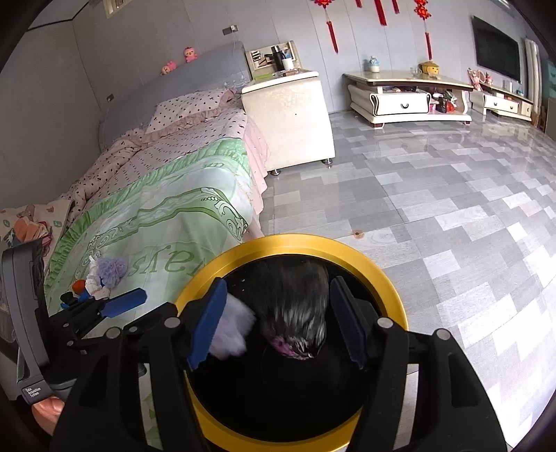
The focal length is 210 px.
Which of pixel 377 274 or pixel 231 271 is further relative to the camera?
pixel 231 271

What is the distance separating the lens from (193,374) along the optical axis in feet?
0.632

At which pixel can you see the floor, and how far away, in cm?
(451, 195), 86.3 cm

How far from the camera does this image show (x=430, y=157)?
113.7cm

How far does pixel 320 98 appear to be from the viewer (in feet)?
3.367

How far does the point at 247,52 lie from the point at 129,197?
1.699 meters

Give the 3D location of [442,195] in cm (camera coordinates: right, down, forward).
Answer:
(87.1, -16.3, 88.2)

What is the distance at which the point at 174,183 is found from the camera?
59.4 cm

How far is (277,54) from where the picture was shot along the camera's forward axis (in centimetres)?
136.7

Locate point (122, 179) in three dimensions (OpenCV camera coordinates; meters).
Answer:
(-0.945, -0.282, 1.017)

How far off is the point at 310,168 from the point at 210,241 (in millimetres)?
1073

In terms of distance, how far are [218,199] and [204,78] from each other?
1.745 metres

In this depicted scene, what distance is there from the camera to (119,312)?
0.536 ft

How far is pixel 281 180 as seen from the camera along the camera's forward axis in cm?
132.1

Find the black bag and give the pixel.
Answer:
(295, 306)

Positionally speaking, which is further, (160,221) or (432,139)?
(432,139)

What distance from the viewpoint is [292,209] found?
110.2cm

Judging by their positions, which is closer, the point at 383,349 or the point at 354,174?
the point at 383,349

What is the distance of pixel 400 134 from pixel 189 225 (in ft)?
5.702
